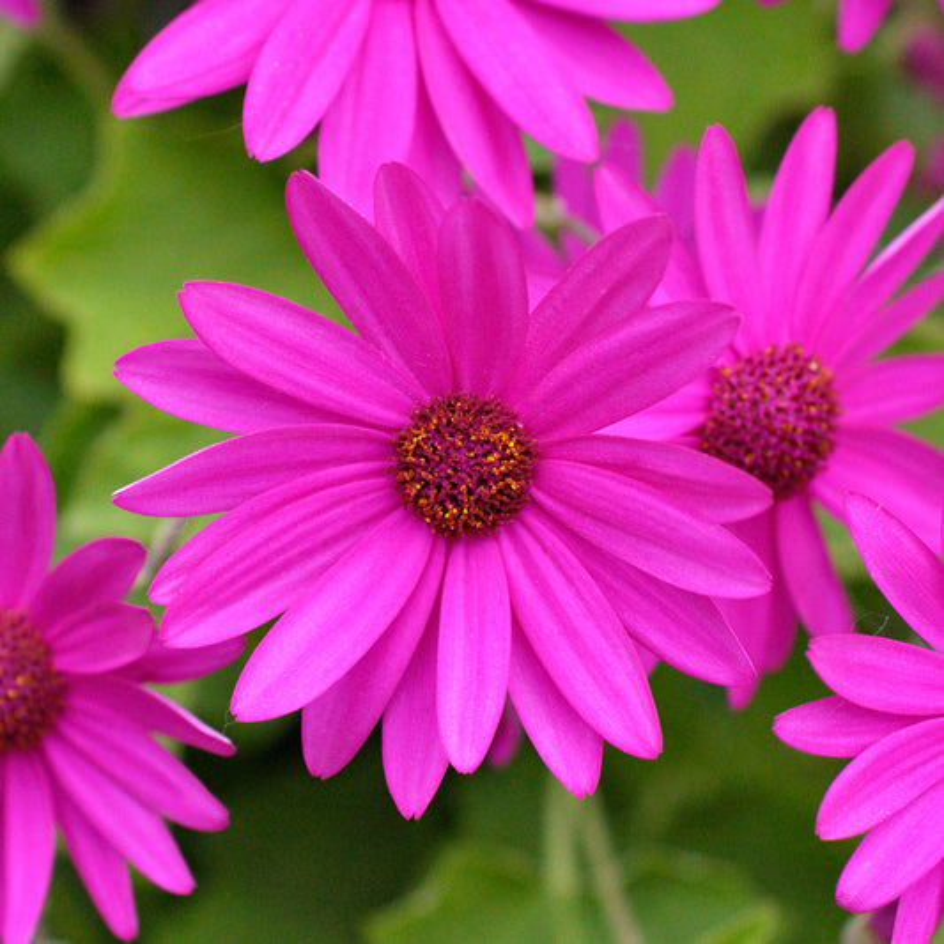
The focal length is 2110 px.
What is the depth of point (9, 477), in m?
0.178
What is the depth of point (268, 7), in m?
0.181
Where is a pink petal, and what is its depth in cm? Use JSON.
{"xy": [248, 466], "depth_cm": 16.8}
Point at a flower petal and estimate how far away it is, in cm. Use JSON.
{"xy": [578, 636], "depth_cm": 17.3}
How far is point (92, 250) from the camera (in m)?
0.252
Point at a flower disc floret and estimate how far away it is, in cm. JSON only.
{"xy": [774, 417], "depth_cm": 18.8}
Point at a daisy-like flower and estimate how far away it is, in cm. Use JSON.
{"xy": [445, 489], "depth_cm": 18.1}
